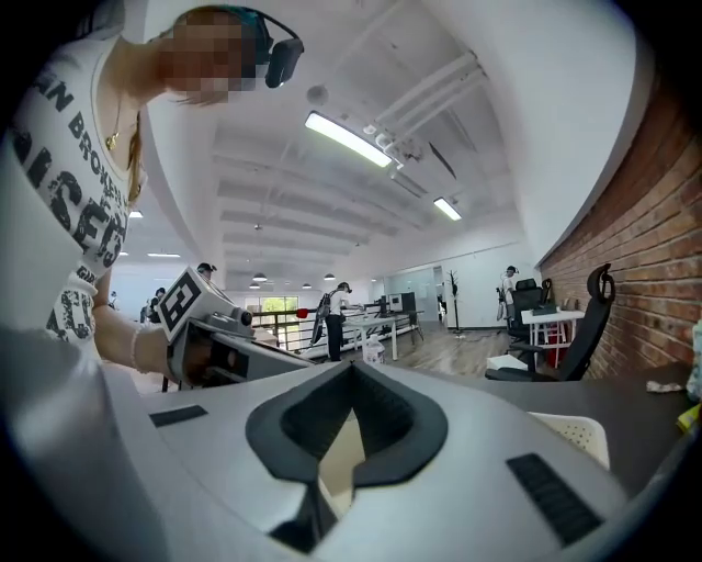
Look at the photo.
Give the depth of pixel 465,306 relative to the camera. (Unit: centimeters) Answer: 405.2 centimeters.
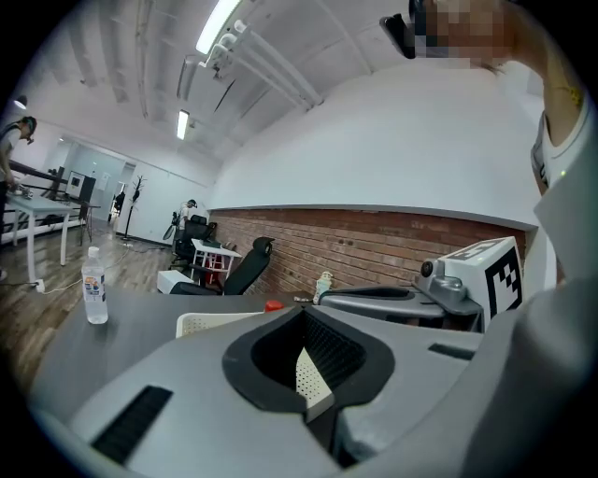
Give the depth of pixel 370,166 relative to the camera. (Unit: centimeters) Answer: 80.3 centimeters.
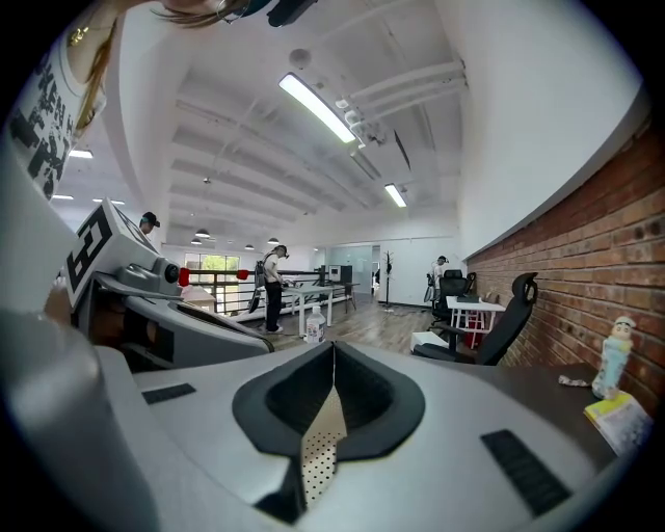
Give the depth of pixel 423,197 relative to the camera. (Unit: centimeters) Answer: 390.2 centimeters.
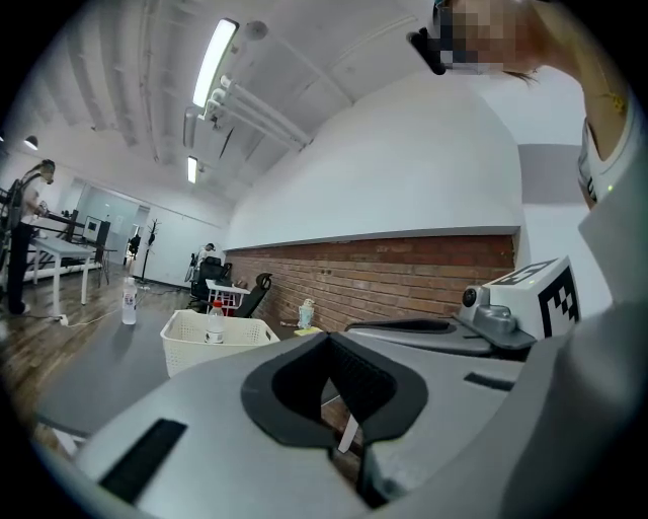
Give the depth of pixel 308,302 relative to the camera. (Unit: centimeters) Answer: 107.5 centimeters.
